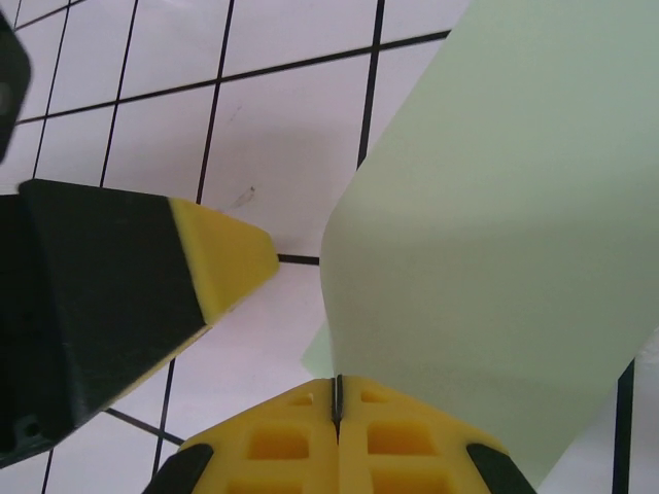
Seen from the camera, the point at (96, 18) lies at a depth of 320 mm.
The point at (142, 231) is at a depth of 104 mm.
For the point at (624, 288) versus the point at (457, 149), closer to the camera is the point at (624, 288).
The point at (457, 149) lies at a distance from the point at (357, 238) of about 54 mm.
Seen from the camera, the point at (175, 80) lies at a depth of 257 mm.
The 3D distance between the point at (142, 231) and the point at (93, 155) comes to 233 mm.
